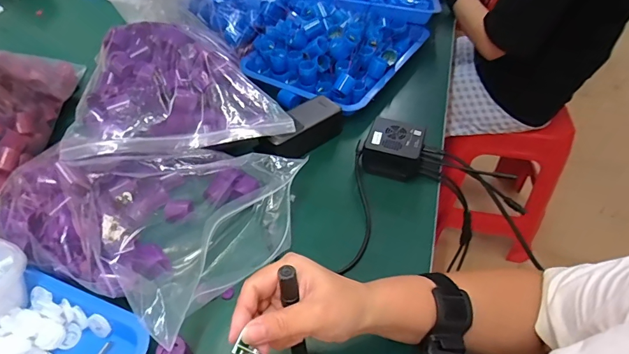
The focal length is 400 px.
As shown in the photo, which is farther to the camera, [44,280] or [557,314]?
[44,280]

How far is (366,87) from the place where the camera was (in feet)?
2.33

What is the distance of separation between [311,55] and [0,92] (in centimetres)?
47.2

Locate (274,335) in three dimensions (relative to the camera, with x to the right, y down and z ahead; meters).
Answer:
(-0.029, 0.116, 0.291)

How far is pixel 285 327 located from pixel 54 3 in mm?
1282

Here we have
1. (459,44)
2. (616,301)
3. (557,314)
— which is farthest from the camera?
(459,44)

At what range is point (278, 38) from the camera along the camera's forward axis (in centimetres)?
73.2

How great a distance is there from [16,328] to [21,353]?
2.4 cm

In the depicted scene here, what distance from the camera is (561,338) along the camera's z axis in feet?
1.09

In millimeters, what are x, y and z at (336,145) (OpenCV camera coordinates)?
(35, -50, 640)

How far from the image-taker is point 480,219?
1366 millimetres

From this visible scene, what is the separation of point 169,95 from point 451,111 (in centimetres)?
79.2

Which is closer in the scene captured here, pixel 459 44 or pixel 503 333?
pixel 503 333

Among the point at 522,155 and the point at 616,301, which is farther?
the point at 522,155

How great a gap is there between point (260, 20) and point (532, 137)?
0.79 m

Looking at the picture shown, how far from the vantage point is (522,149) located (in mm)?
1121

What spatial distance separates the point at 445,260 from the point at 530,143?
1.597ft

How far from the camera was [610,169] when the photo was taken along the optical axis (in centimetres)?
194.0

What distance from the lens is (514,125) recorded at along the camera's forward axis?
41.55 inches

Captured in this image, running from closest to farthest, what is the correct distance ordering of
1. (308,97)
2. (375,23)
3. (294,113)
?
(294,113)
(308,97)
(375,23)

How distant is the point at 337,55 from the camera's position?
2.284 feet

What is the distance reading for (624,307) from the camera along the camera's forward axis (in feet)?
0.89

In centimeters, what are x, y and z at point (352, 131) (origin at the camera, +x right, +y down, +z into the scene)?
(6.3, -7.6, 67.1)
